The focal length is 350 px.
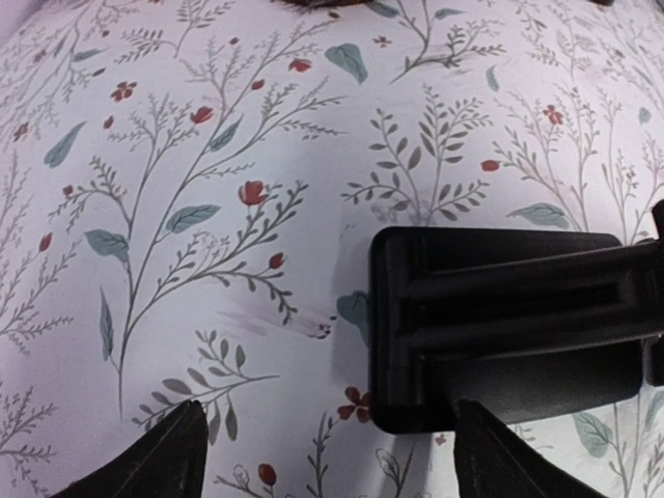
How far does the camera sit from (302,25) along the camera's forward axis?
17.8cm

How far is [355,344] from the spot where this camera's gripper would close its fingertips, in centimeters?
3.0

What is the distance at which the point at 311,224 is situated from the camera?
13.1 cm

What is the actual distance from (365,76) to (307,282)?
10.7 cm

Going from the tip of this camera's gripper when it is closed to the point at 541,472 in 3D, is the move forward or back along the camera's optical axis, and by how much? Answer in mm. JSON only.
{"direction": "back", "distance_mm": 40}

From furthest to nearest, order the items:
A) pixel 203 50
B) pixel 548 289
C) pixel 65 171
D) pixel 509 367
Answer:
pixel 203 50
pixel 65 171
pixel 509 367
pixel 548 289

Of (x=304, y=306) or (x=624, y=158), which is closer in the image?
(x=304, y=306)

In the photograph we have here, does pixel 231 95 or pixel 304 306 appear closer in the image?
pixel 304 306

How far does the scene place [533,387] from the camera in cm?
9.9

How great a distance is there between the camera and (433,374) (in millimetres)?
101

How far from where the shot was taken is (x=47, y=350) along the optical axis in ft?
0.366

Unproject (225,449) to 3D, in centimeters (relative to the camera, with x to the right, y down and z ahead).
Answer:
(-3.5, 6.9, 10.2)

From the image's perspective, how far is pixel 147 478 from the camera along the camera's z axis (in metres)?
0.057

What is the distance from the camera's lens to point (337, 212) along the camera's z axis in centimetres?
13.3

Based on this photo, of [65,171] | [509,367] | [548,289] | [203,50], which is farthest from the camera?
[203,50]

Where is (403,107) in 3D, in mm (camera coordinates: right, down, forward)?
(34, -63, 153)

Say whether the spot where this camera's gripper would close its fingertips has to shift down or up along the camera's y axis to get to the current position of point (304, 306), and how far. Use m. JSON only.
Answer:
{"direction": "up", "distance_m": 0.030}

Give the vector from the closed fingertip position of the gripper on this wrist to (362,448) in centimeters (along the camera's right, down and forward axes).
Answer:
(1.1, 1.5, 0.9)

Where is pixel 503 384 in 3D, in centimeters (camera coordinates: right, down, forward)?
(5.7, 4.6, 10.0)

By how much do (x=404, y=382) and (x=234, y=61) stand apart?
0.558 feet

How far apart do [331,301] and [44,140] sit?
7.32 inches

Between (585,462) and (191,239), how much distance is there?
180 millimetres

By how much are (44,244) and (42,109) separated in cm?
10.4

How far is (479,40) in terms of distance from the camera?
0.176 metres

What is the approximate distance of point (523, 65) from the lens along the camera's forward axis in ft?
0.556

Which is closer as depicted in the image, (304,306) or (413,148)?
(304,306)

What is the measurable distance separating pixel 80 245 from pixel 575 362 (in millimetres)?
204
